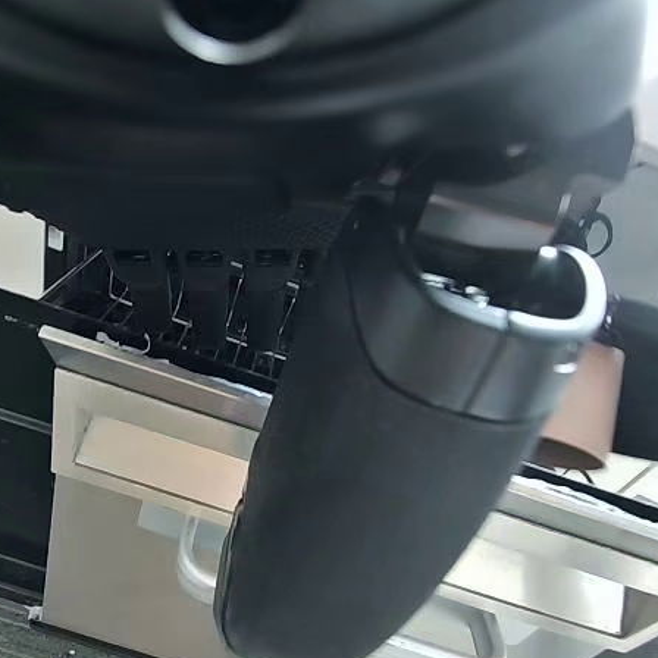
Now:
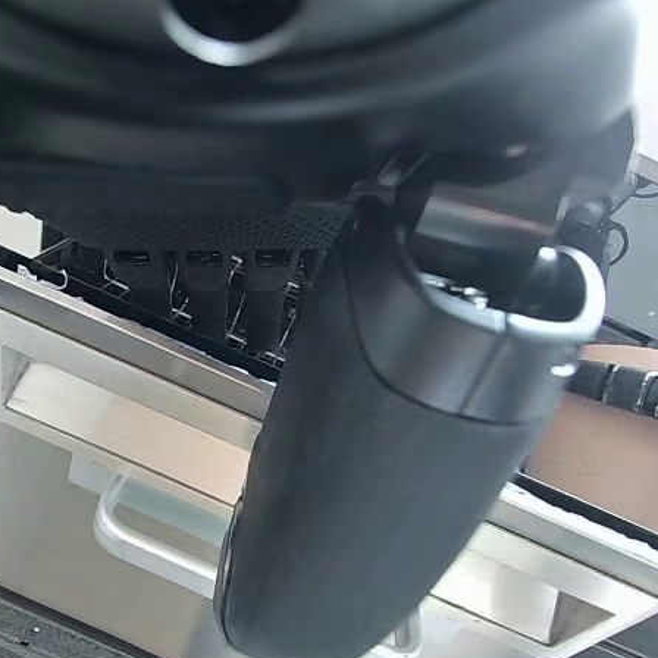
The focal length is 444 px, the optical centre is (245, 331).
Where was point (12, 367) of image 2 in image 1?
[81, 426]
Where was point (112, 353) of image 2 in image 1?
[195, 409]
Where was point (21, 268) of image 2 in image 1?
[101, 335]
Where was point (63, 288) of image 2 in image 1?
[145, 353]
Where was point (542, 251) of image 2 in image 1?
on the gripper
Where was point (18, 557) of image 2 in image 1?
[80, 599]
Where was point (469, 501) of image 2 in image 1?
on the gripper
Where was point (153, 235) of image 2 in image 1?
on the gripper
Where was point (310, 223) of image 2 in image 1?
on the gripper
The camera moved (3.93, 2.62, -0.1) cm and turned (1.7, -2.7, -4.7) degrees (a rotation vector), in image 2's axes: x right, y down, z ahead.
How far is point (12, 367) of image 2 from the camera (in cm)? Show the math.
Same point in image 1: (81, 426)
Lens distortion: small
Corrected for the turn = (81, 426) rotated by (-1.7, 2.7, 4.7) degrees = (96, 425)
Parallax in x = 96 - 12 = 84 px
Pixels from centre = 96 - 245 = -149 px
Depth = (focal length * move right - pixels from centre * move ahead) / parallax = (444 * 3.93 - (-149) * (-0.1)) / 84 = (1744.92 - 14.9) / 84 = 1730.02 / 84 = 20.6 cm
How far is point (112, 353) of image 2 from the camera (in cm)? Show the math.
Same point in image 1: (195, 409)
Lens distortion: small
Corrected for the turn = (195, 409) rotated by (-1.7, 2.7, 4.7) degrees = (209, 419)
Parallax in x = 209 - 112 = 97 px
Pixels from centre = 209 - 245 = -36 px
Depth = (focal length * move right - pixels from centre * move ahead) / parallax = (444 * 3.93 - (-36) * (-0.1)) / 97 = (1744.92 - 3.6) / 97 = 1741.32 / 97 = 18.0 cm
